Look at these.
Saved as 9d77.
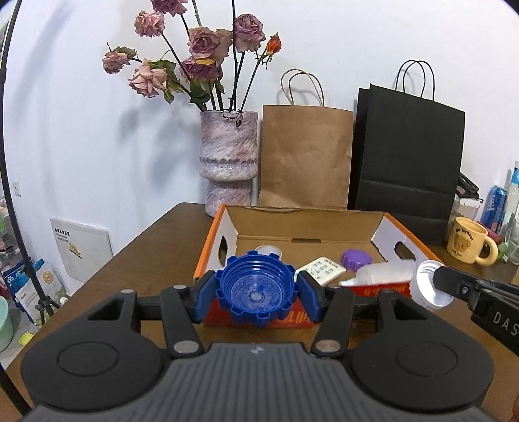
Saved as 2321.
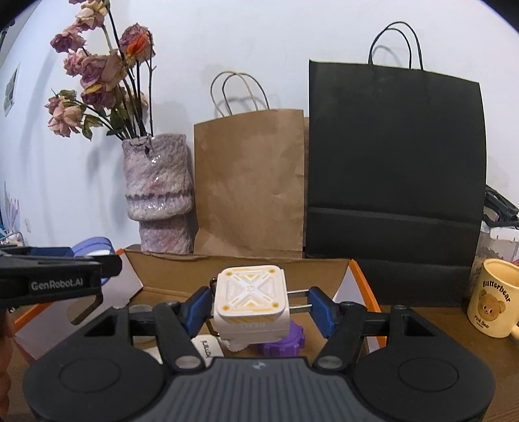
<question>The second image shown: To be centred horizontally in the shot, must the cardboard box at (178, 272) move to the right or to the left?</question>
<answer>Right.</answer>
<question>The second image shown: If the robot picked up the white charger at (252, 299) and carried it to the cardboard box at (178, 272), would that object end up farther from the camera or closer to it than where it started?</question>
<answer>Farther.</answer>
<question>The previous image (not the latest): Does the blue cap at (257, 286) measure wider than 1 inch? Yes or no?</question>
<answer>Yes.</answer>
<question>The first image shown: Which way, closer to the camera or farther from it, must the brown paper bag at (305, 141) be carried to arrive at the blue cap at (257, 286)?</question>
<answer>Closer.</answer>
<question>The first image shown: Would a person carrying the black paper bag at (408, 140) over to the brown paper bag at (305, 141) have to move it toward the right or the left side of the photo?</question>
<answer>Left.</answer>
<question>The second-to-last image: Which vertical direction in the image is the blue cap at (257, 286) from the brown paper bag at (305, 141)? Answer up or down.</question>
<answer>Down.</answer>
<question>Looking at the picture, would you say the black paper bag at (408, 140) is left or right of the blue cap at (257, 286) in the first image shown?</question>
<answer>Right.</answer>
